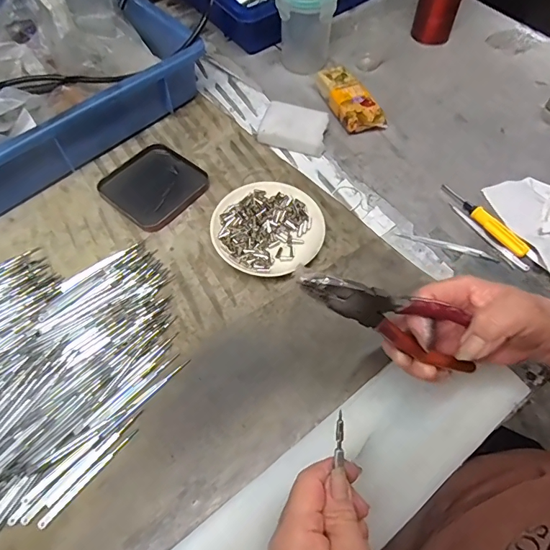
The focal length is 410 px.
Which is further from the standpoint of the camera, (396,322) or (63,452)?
(63,452)

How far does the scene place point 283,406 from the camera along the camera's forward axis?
363 mm

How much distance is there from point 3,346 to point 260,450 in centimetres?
24.8

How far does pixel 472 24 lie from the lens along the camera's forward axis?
647 mm

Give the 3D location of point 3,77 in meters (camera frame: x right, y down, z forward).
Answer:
(-0.334, -0.243, 0.505)

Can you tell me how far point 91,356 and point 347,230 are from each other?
0.937 ft

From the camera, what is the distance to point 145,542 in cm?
31.1

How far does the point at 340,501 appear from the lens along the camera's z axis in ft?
0.84

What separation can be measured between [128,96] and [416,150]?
13.91 inches

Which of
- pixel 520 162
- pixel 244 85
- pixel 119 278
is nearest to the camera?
pixel 119 278

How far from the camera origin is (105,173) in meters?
0.50

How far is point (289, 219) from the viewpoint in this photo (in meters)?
0.45

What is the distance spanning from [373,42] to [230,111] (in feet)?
0.76

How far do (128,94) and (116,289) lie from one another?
0.23 meters

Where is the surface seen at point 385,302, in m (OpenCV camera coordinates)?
(0.073, 0.018, 0.273)

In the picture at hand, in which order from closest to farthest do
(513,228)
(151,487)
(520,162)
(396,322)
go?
(396,322) < (151,487) < (513,228) < (520,162)

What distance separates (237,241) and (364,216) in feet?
0.49

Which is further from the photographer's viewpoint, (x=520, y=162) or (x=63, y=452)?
(x=520, y=162)

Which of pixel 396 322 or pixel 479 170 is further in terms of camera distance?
pixel 479 170

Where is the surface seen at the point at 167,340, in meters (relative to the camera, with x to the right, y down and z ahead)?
(-0.103, 0.062, 0.392)

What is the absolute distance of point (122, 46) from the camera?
1.705 feet

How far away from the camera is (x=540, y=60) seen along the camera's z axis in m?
0.60

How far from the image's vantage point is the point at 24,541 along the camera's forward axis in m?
0.31
